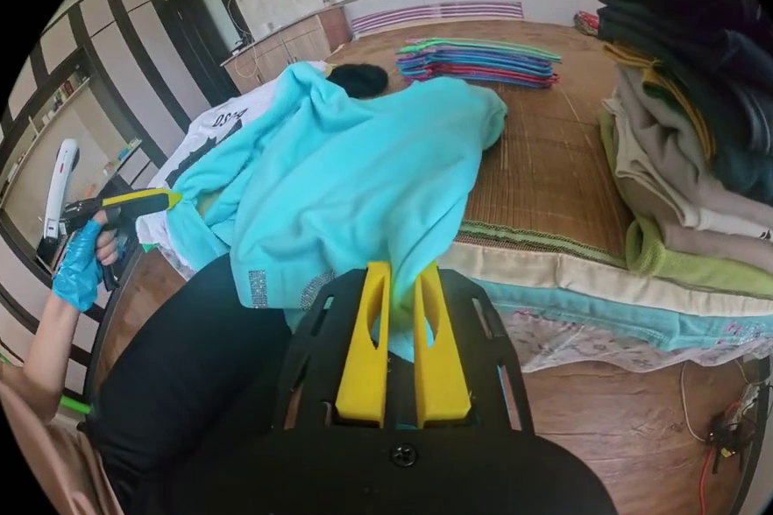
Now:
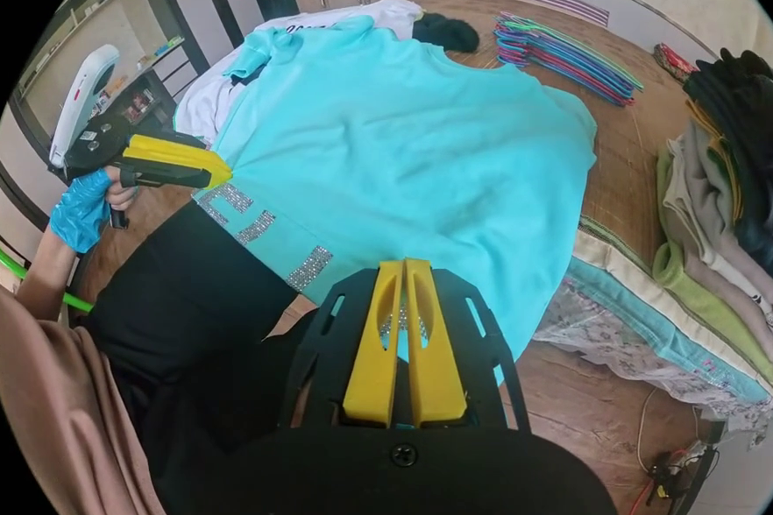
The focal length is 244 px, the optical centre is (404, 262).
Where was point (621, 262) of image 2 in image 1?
[581, 268]
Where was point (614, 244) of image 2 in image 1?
[566, 250]
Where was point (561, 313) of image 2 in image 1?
[538, 341]
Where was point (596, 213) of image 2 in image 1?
[533, 220]
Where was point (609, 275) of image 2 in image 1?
[567, 291]
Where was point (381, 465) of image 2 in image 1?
on the gripper
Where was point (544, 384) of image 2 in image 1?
[564, 400]
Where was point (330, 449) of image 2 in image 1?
on the gripper
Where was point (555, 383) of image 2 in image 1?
[576, 395]
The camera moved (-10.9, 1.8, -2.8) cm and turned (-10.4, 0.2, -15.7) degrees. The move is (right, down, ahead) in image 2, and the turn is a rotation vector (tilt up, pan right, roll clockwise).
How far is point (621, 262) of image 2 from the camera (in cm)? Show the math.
In image 1: (581, 268)
Lens distortion: too large to triangulate
Estimated depth ≈ 25.1 cm
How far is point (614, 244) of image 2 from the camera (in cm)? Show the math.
In image 1: (566, 250)
Lens distortion: too large to triangulate
Estimated depth ≈ 25.9 cm
